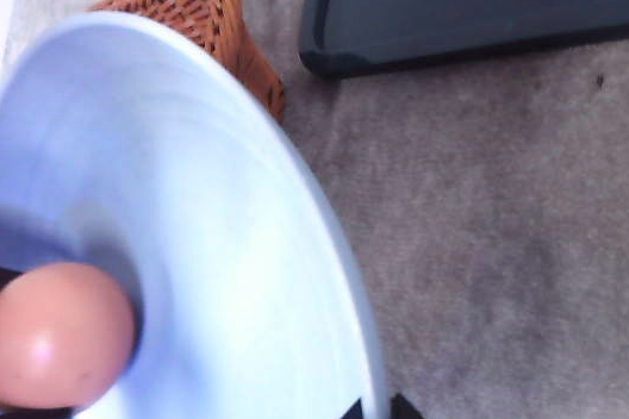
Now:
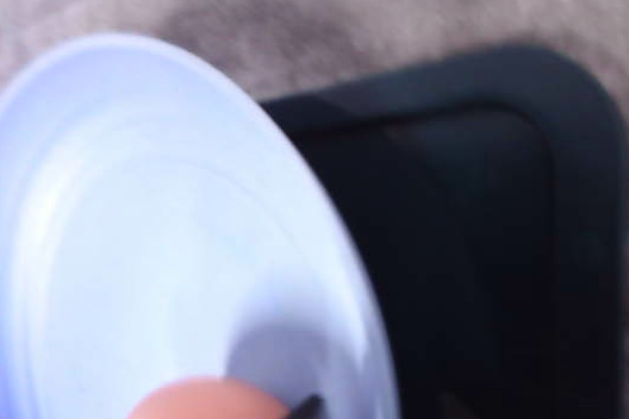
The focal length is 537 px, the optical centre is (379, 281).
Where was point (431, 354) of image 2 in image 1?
out of view
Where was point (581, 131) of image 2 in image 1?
out of view
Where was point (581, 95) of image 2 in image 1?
out of view
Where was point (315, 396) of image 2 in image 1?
on the gripper
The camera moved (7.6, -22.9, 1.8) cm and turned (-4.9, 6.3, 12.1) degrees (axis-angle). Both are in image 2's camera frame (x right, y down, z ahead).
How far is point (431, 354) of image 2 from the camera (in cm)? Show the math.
Same point in image 1: out of view, so can't triangulate
Depth ≈ 12.5 cm
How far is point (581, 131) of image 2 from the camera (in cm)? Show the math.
Same point in image 1: out of view, so can't triangulate
Depth ≈ 9.8 cm
